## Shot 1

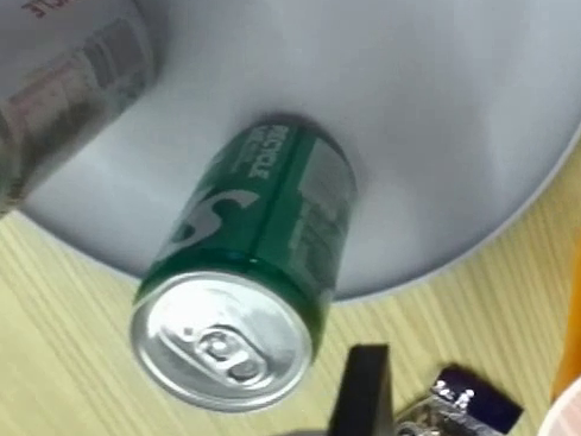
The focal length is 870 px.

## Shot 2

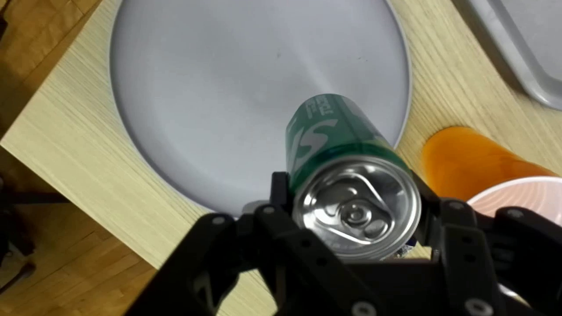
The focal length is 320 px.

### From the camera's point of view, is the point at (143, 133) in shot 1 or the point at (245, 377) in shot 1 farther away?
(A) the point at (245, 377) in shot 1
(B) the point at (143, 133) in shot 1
B

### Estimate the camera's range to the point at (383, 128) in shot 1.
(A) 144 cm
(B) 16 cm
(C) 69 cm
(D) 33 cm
D

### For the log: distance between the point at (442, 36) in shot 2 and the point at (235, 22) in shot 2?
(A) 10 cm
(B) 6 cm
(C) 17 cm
C

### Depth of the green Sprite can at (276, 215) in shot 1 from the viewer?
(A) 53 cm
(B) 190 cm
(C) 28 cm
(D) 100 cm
C

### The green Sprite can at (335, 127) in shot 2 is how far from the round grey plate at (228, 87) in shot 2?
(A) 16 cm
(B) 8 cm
A

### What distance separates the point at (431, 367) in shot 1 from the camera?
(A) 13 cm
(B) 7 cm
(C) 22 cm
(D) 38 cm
D

